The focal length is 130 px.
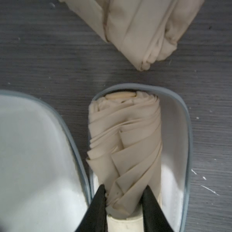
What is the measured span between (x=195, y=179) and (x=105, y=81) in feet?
0.39

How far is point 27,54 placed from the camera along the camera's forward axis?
0.396ft

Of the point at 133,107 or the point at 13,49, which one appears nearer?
the point at 133,107

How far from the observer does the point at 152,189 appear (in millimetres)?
81

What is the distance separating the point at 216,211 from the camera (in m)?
0.12

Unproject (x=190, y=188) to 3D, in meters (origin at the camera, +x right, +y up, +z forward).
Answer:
(0.074, -0.067, 0.120)

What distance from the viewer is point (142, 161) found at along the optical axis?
7.7 cm

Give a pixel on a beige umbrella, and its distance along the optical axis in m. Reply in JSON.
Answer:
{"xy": [125, 150], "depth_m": 0.078}

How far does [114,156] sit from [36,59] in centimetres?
10.4

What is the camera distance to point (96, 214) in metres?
0.07

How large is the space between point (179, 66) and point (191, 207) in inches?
5.11

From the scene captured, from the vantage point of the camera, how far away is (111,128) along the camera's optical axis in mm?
82

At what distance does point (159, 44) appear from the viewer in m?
0.07

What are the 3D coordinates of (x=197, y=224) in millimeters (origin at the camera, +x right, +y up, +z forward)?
(86, -108, 128)

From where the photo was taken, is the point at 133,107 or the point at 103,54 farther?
the point at 103,54

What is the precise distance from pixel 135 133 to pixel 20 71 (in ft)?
0.38

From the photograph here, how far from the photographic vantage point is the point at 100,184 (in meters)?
0.09

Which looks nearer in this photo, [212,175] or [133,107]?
[133,107]
